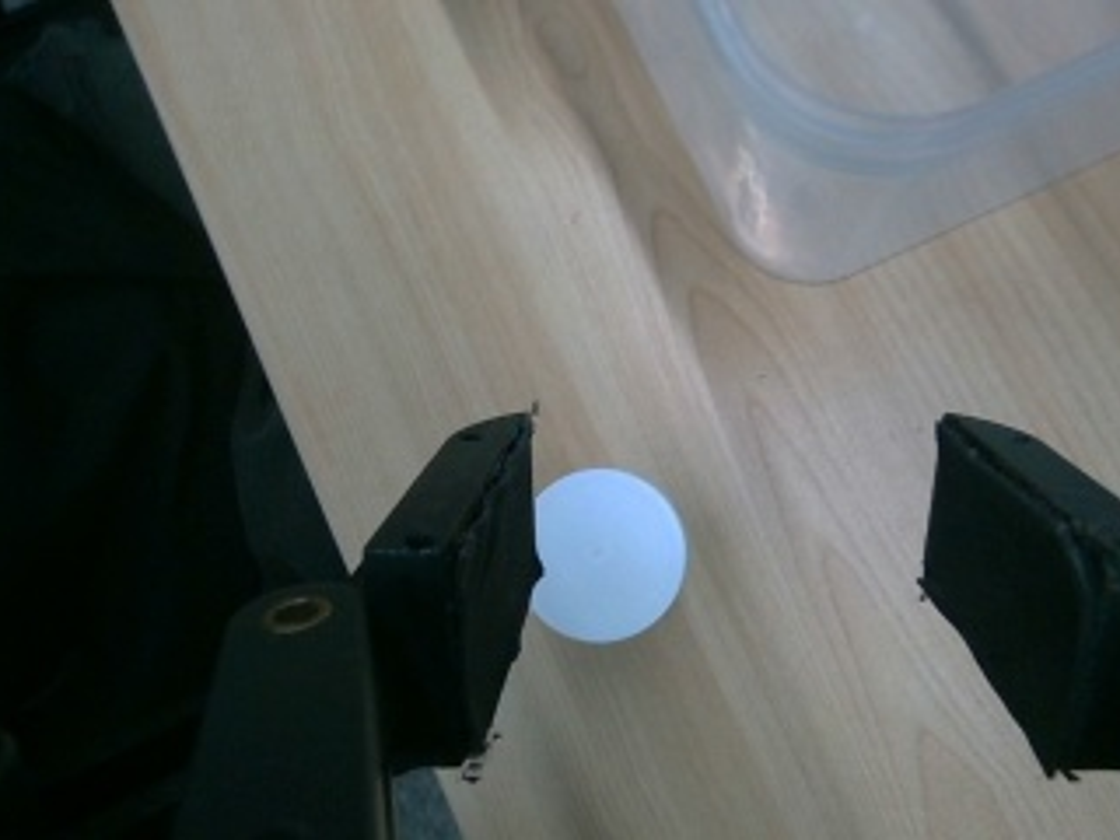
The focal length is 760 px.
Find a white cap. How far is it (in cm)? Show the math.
Position in the image: (607, 558)
Opposite edges: (610, 470), (610, 642)
Apparent size = 642 - 470 = 172 px
Real size: about 3.9 cm
Distance = focal length * real size / apparent size = 760 * 3.9 / 172 = 17.2 cm
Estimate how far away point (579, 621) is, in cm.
17.4
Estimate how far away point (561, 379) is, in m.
0.236
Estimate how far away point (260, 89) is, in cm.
25.3
